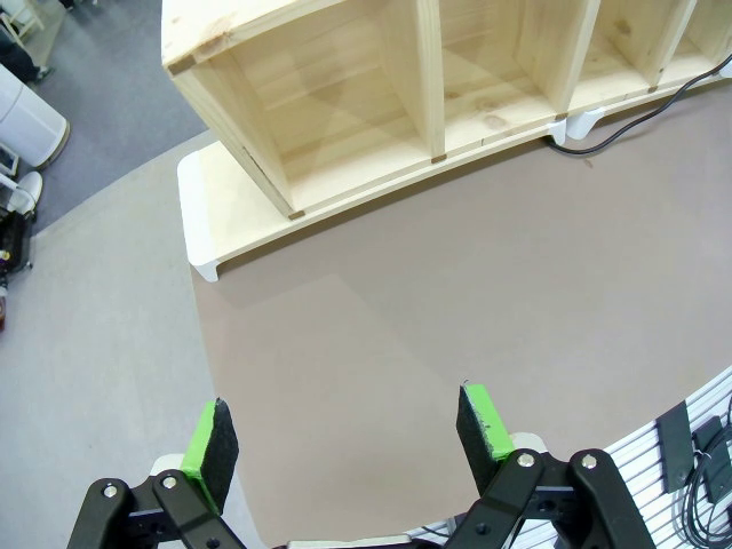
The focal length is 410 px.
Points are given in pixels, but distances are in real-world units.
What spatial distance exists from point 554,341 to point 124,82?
2.647 metres

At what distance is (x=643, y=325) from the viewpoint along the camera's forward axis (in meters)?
0.450

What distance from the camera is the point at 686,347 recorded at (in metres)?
0.429

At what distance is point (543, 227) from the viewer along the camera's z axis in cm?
51.1

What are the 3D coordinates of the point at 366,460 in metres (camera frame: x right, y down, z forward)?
(0.001, 0.217, 0.470)

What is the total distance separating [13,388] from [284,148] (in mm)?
2181

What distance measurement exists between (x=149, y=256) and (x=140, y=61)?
56.29 inches

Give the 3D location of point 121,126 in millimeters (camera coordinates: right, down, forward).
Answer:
(-1346, -851, 1906)

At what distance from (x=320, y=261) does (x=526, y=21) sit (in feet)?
1.398

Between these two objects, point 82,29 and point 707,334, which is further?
point 82,29

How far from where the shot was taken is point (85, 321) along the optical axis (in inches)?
62.70

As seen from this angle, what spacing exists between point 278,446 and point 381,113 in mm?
456

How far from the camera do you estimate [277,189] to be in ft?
1.468

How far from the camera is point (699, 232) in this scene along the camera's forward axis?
1.523 feet

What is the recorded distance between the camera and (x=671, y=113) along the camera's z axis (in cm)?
52.1

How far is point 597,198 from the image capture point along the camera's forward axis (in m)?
0.508

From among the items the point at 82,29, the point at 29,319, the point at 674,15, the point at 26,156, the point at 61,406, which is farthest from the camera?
the point at 82,29

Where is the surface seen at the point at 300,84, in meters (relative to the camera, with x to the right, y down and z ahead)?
(-0.092, -0.276, 0.534)

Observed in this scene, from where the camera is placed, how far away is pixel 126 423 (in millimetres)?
1419

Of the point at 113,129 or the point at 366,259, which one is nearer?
the point at 366,259

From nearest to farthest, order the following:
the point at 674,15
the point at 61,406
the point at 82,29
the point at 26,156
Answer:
the point at 674,15, the point at 61,406, the point at 26,156, the point at 82,29

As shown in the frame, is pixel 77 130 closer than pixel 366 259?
No

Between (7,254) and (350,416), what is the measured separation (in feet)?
7.570
